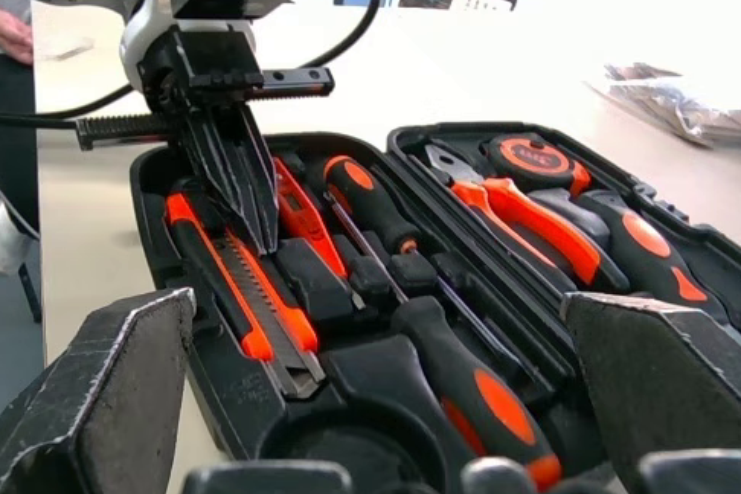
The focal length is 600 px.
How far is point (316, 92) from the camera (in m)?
0.304
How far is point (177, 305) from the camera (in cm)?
9.7
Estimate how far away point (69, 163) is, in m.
0.340
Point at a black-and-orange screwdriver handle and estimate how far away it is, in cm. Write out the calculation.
Position in the image: (481, 407)
Opposite edges: (448, 417), (498, 377)
Span in pixels = sqrt((498 - 448)^2 + (417 - 377)^2) = 64 px
Actual span ≈ 2.4 cm
Distance = focal length * actual span / span in pixels = 600 * 2.4 / 64 = 22.5 cm
